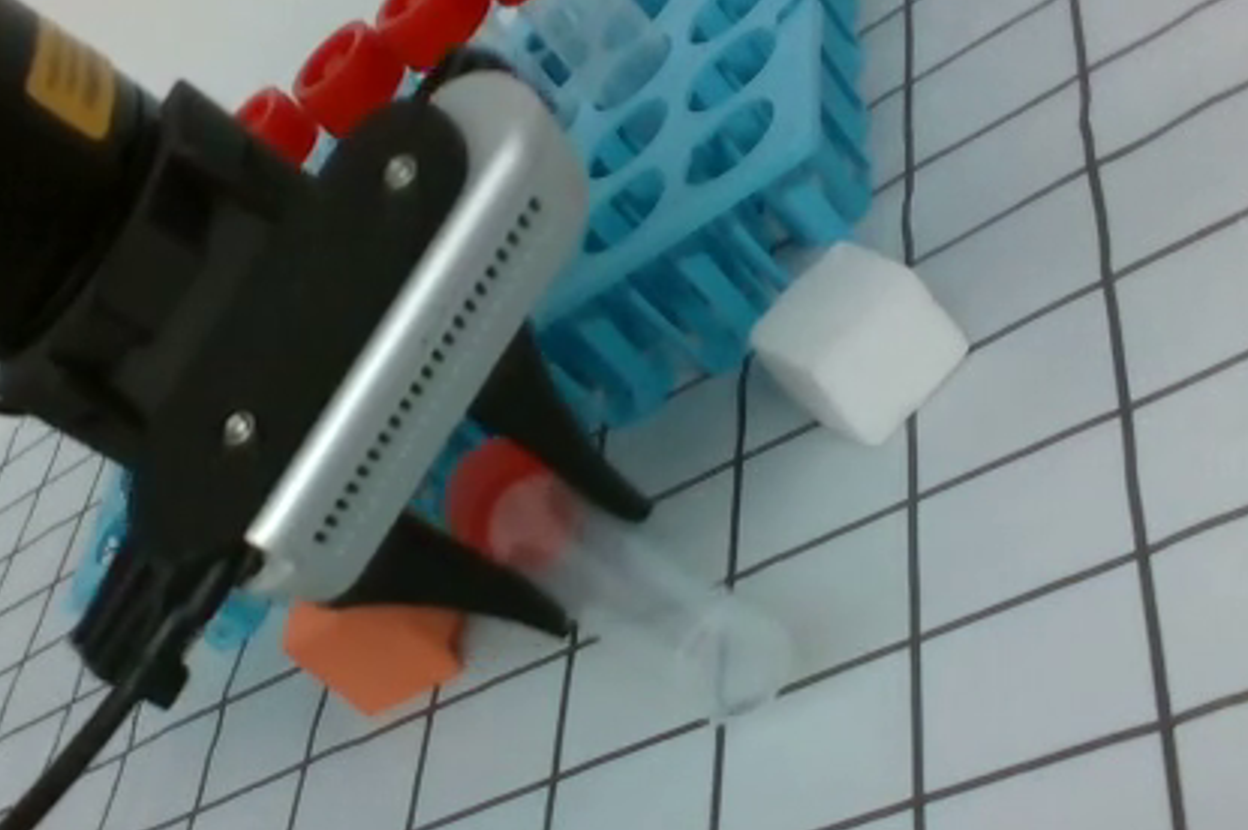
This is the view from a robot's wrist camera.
[request] Relative to the white block seen at (861, 347), is steering to the left a move away from or toward it?
[reply] Away from
[request] In standard pixel coordinates, does the orange block seen at (377, 648) have a smaller x-coordinate than the white block seen at (861, 347)?
[reply] Yes
[request] Which vertical line of a 3x3 composition grid lies farther from the orange block seen at (377, 648): left or right?
[reply] Right
